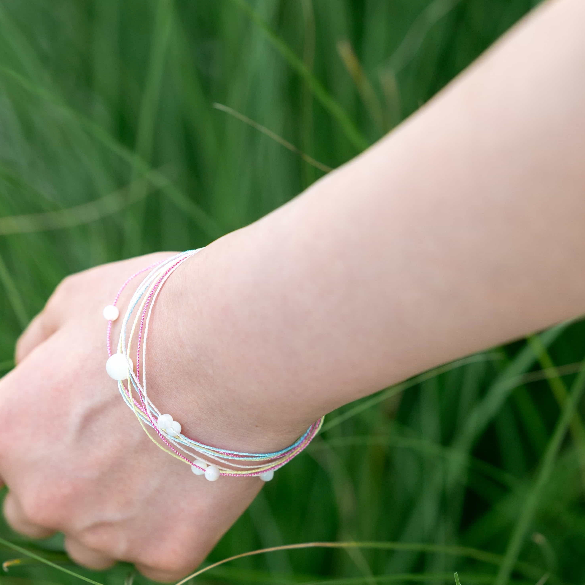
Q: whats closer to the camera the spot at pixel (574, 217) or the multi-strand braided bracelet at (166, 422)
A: Looks like the spot at pixel (574, 217).
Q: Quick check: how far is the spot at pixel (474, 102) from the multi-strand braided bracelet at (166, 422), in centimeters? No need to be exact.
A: Best guess: 12 centimeters.
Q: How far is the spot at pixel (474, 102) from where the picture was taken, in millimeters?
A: 193 millimeters or so.
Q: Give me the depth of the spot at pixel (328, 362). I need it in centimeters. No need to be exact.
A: I'd say 22 centimeters.
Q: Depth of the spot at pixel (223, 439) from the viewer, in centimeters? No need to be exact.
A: 26 centimeters, roughly.
